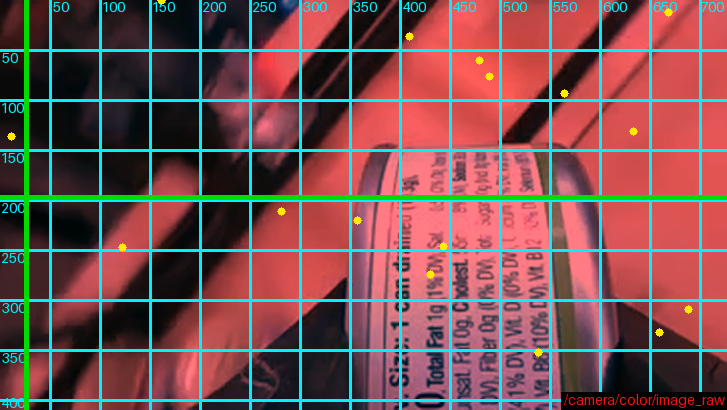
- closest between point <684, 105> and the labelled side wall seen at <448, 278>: The labelled side wall seen at <448, 278>
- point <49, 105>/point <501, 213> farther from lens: Point <49, 105>
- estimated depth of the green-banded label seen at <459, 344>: 8.0 cm
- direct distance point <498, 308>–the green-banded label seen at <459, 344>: 0.7 cm
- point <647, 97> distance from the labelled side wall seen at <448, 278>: 19.8 cm
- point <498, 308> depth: 8.2 cm
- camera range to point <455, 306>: 8.3 cm
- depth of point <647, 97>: 24.8 cm
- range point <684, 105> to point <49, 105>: 41.5 cm
